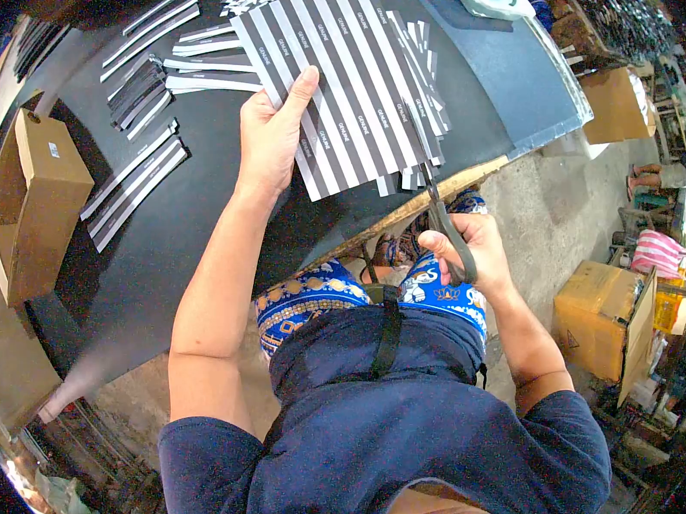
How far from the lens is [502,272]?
0.768 feet

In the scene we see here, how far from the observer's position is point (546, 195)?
1.19m

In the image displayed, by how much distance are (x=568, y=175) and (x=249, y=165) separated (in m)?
1.90

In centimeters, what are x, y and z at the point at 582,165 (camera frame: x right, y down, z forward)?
(165.4, -62.8, 117.1)

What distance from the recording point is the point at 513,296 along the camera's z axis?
24.0 centimetres

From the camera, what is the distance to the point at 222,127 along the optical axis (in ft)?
0.86

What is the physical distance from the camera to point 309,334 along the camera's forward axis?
37.6 cm

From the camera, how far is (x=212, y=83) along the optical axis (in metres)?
0.25

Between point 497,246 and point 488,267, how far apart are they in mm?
24

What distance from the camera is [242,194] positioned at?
21.1cm

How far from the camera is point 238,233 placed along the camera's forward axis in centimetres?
21.9

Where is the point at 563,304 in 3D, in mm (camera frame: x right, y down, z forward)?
(1394, 308, 1222)

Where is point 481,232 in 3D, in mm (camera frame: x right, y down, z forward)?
(138, -24, 238)

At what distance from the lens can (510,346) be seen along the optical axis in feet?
0.90
